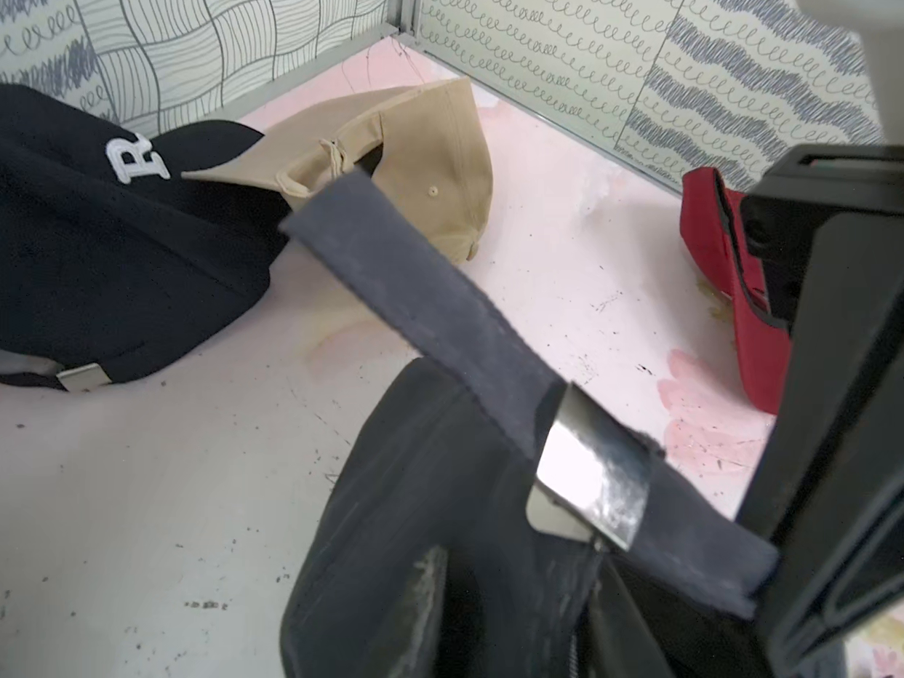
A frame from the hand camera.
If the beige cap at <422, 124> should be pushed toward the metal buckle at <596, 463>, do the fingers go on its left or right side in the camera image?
Left
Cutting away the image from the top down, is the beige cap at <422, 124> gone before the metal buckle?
Yes
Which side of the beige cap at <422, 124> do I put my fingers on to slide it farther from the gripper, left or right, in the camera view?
Right
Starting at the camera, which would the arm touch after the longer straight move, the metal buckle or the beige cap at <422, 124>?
The beige cap
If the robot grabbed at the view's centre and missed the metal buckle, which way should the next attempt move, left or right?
Right
